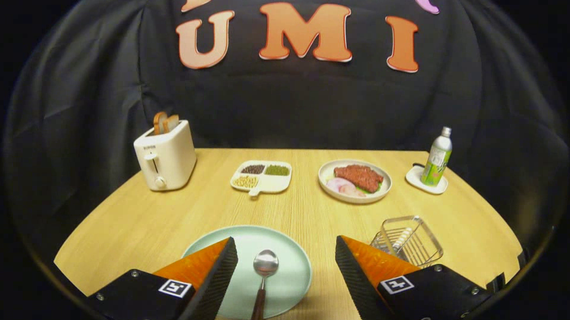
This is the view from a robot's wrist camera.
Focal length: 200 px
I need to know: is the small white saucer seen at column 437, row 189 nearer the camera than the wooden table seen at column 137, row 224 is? Nope
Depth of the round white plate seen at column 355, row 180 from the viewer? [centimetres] 48 cm
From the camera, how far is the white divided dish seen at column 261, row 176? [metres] 0.53 m
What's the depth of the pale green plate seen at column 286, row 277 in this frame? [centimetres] 24 cm
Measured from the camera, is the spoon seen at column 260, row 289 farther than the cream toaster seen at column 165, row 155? Nope
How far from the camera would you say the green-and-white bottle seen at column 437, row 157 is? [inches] 16 in
